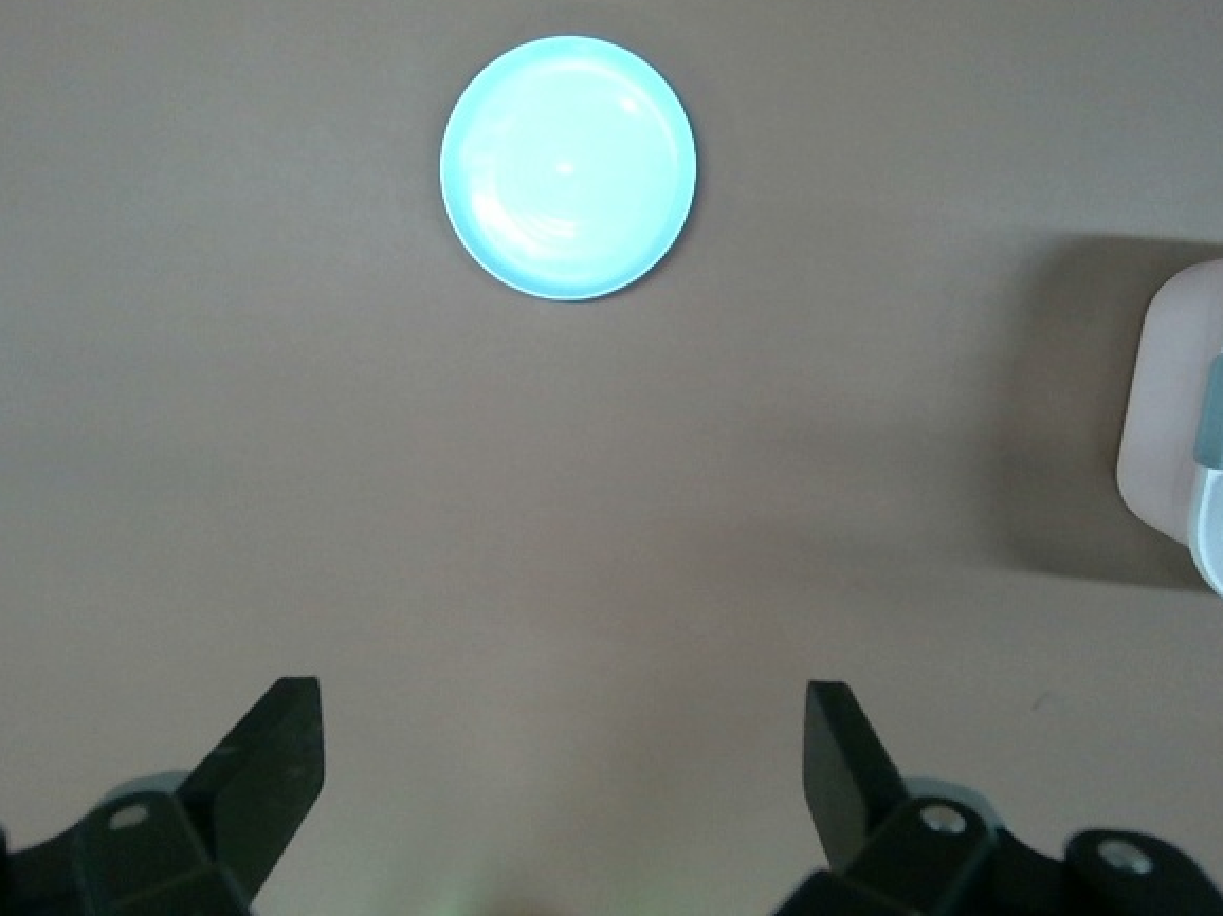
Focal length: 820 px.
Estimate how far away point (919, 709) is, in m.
0.65
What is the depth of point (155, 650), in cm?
67.8
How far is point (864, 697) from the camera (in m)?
0.65
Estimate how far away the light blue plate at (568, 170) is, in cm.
57.9
